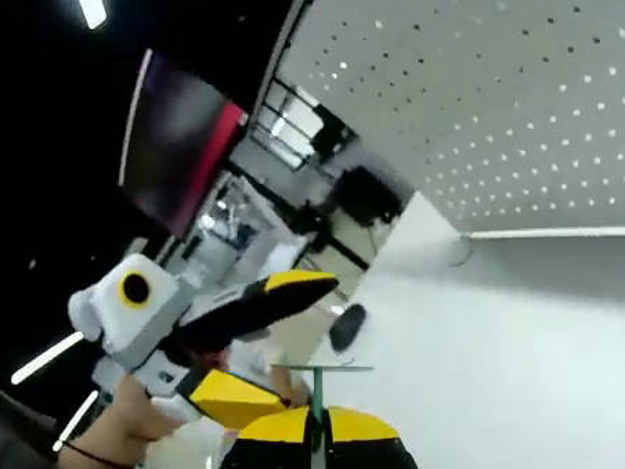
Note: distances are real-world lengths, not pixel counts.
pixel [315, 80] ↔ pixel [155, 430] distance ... 418 mm
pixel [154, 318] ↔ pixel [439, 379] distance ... 307 mm
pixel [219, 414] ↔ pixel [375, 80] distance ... 325 mm
